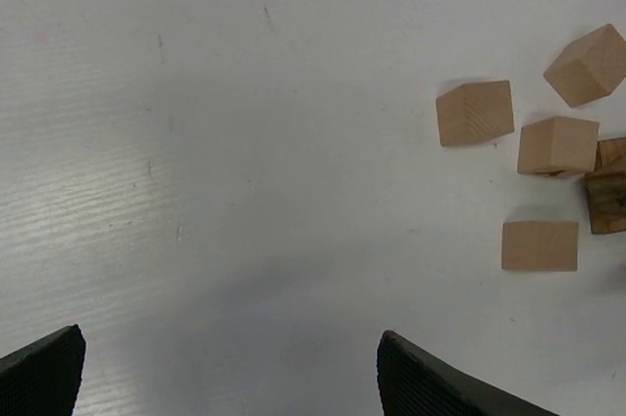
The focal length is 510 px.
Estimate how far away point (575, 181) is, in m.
0.333
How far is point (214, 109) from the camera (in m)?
0.291
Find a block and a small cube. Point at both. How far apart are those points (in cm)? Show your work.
Block: at (596, 62), depth ≈ 29.9 cm
Small cube: at (558, 144), depth ≈ 29.8 cm
Difference across the image ≈ 5.4 cm
Depth difference = 29.9 - 29.8 = 0.1 cm
Distance = √(difference across the image² + depth difference²) = √(5.4² + 0.1²) = 5.4 cm
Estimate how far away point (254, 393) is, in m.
0.305
